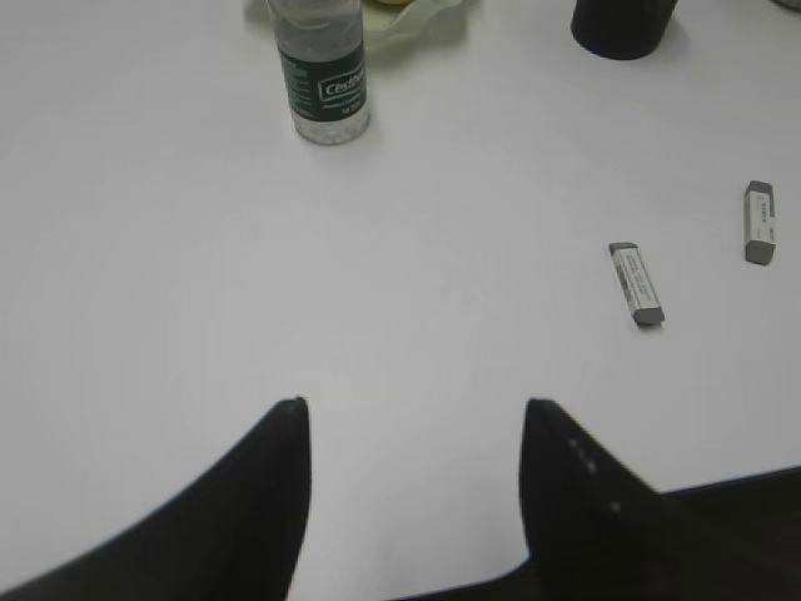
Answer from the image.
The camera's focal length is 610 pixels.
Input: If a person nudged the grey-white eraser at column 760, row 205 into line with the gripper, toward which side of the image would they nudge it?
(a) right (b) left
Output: (b) left
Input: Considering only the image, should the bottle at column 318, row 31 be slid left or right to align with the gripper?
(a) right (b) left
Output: (a) right
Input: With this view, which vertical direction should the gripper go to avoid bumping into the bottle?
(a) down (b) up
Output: (a) down
